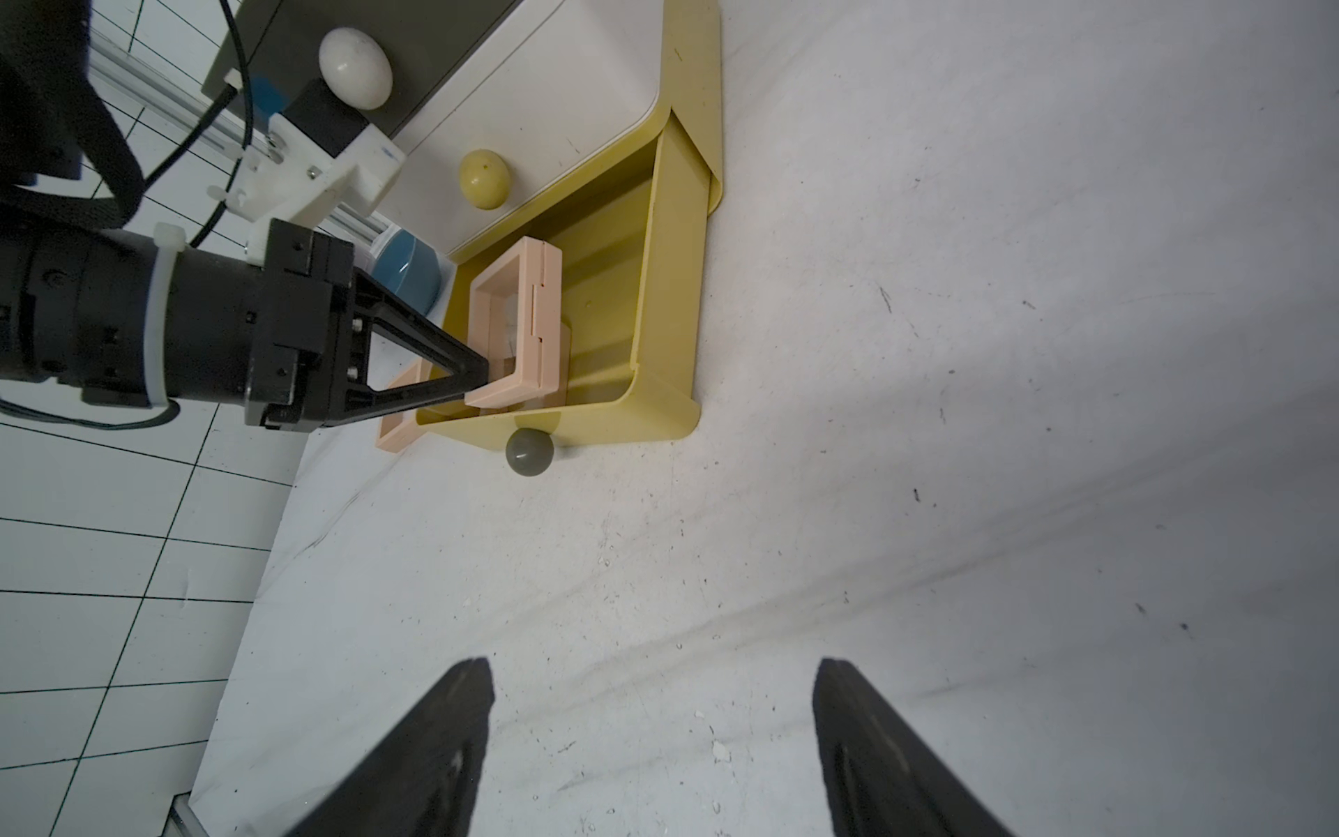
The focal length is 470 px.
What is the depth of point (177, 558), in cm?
53.7
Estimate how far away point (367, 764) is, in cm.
6.8
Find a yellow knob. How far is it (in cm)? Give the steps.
Location: (485, 176)
Edges: (459, 179), (510, 179)
Apparent size = 510 - 459 = 51 px
Physical size ≈ 2.8 cm
Distance = focal length * physical size / apparent size = 470 * 2.8 / 51 = 25.8 cm
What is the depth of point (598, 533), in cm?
27.8
